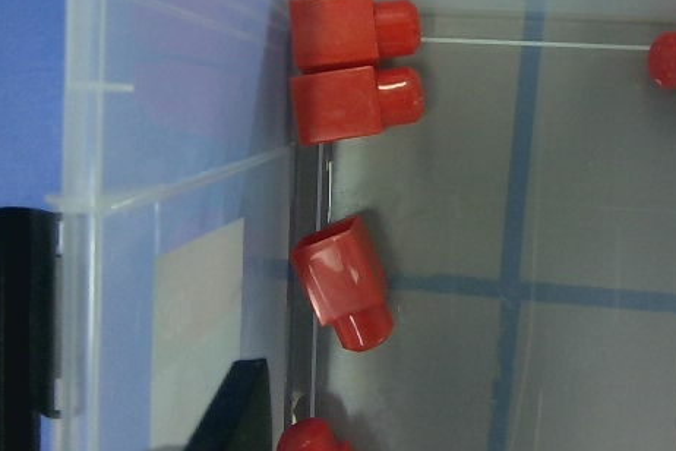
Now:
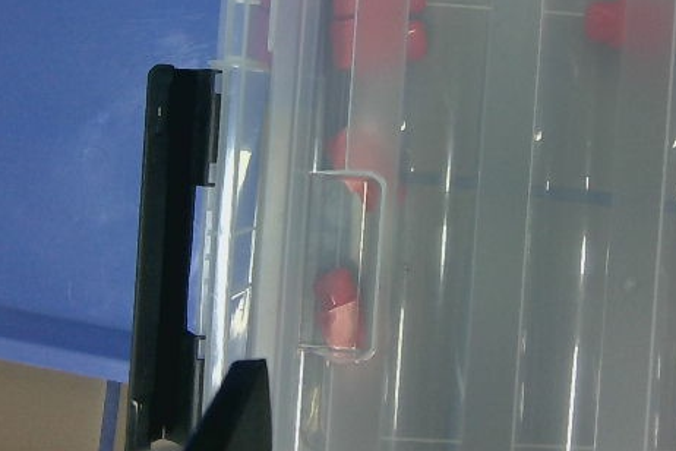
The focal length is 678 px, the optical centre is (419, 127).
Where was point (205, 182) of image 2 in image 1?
[51, 408]
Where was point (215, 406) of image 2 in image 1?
on the gripper
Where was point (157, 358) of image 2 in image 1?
out of view
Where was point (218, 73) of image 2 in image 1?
[59, 220]
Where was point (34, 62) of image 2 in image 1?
out of view
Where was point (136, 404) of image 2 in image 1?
out of view
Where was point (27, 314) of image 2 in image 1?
out of view
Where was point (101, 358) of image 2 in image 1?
out of view
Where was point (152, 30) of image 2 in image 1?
[42, 84]
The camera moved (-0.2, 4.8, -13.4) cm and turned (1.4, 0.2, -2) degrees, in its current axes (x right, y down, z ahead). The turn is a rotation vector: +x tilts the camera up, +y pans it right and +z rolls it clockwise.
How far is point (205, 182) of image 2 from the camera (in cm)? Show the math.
In image 1: (51, 408)
Lens distortion: small
Corrected for the turn = (51, 408) rotated by (-1.4, -0.2, 2) degrees = (34, 415)
Parallax in y = 415 - 182 = 233 px
Pixels from centre = 415 - 127 = 288 px
Depth = (focal length * move down - pixels from centre * move ahead) / parallax = (678 * 4.8 - 288 * (-13.4)) / 233 = (3254.4 - (-3859.2)) / 233 = 7113.6 / 233 = 30.5 cm
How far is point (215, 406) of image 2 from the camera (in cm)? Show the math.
In image 1: it moves with the camera, so can't triangulate
Estimated depth: about 12.4 cm
